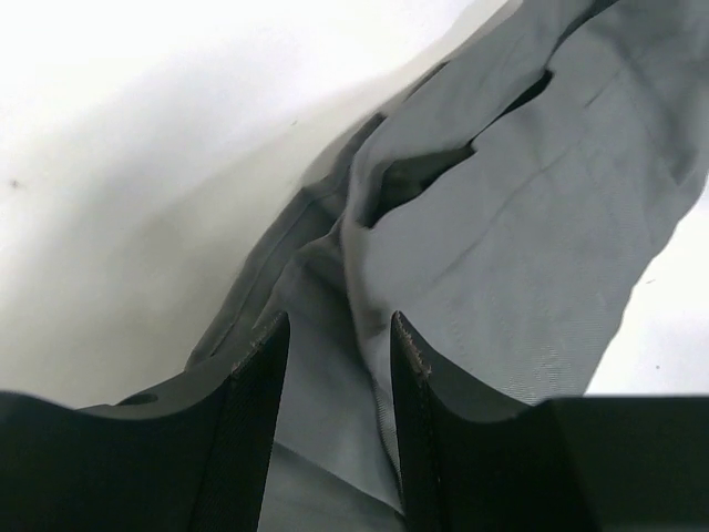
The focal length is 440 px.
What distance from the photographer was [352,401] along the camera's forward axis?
191 millimetres

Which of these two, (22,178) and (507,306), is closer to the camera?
(22,178)

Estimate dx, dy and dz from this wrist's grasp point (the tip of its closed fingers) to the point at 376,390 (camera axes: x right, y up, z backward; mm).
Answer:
(16, -38, -46)

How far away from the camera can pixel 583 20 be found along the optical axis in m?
0.29

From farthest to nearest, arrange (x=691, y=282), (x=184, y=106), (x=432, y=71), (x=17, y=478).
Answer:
1. (x=691, y=282)
2. (x=432, y=71)
3. (x=184, y=106)
4. (x=17, y=478)

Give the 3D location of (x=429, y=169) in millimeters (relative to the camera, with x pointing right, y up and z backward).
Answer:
(36, 49, -209)

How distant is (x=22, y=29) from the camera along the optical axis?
0.15 metres

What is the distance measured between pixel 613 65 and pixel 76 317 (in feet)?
1.14

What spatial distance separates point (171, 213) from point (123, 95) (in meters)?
0.05

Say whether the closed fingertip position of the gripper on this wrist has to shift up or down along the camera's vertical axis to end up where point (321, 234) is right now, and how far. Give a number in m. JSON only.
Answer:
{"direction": "up", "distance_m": 0.033}

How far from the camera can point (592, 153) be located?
0.920ft

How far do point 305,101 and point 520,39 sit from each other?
5.62 inches

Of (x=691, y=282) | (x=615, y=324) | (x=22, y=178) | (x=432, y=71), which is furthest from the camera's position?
(x=691, y=282)

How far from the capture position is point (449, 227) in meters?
0.21

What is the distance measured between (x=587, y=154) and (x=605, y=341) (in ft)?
0.39

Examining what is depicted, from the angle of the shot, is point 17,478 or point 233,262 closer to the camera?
point 17,478

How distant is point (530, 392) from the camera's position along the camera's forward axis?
23.3 cm

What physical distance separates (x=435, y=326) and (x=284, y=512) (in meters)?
0.11

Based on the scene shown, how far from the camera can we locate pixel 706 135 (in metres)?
0.31

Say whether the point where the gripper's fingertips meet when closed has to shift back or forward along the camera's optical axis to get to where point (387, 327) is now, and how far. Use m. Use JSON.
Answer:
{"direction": "forward", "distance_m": 0.032}

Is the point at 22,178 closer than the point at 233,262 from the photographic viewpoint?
Yes

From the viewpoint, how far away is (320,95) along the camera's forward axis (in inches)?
8.40

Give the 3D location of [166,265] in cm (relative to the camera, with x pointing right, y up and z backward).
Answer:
(-7.4, 0.2, -17.2)

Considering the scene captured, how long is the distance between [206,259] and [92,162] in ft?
0.18

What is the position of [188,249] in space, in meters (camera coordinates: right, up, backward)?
(-0.067, 0.008, -0.177)

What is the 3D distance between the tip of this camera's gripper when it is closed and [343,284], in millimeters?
50

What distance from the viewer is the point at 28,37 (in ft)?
0.50
